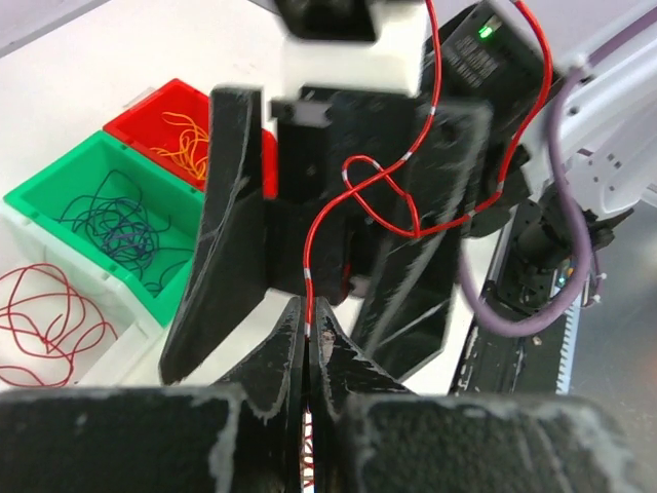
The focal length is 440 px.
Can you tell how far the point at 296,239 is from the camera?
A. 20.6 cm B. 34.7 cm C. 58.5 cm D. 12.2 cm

A.

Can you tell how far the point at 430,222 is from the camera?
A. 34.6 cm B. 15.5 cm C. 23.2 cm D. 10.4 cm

B.

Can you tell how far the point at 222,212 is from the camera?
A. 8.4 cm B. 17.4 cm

B.

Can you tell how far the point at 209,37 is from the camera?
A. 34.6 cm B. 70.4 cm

B.

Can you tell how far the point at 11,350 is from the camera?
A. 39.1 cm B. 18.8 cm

A.

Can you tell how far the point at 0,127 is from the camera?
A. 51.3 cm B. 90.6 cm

A.

